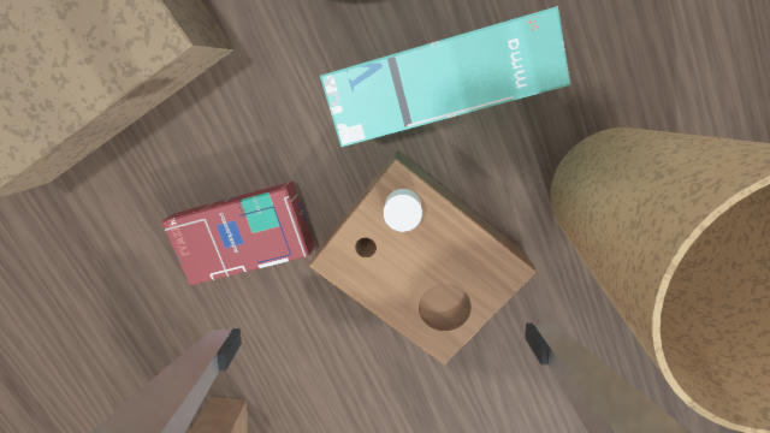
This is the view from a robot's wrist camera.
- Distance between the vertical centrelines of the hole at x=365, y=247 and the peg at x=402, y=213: 2.5 cm
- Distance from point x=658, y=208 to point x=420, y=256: 10.2 cm
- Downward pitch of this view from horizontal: 72 deg
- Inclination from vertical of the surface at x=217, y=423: 0 deg
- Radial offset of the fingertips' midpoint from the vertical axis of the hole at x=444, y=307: 2.9 cm
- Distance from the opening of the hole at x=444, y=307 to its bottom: 0.5 cm
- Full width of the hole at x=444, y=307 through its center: 2.4 cm
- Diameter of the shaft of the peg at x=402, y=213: 1.5 cm
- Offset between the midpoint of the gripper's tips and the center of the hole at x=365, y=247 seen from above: 1.7 cm
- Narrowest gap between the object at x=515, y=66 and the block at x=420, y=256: 1.4 cm
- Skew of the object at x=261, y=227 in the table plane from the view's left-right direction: 16 deg
